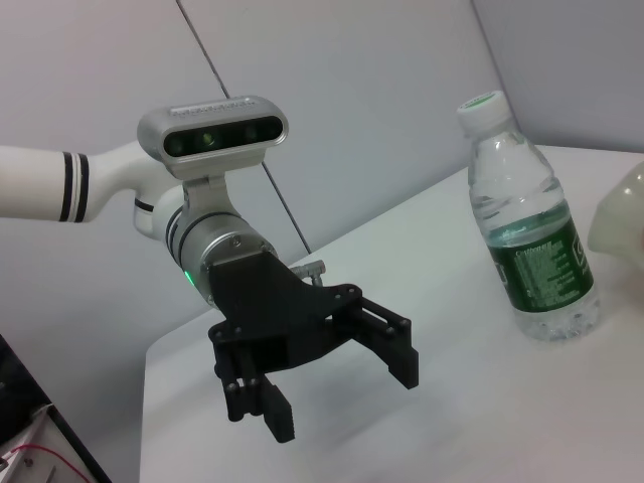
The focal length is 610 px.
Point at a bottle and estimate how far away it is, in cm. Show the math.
Pixel: (527, 237)
Endpoints: (481, 96), (566, 339)
Apparent size = √((566 - 481)² + (339 - 96)²) = 257 px
Real size ≈ 17.8 cm
Distance = focal length · real size / apparent size = 610 · 17.8 / 257 = 42.2 cm
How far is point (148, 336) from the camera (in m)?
0.863
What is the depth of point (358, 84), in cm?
86.9
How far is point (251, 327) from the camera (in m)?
0.327
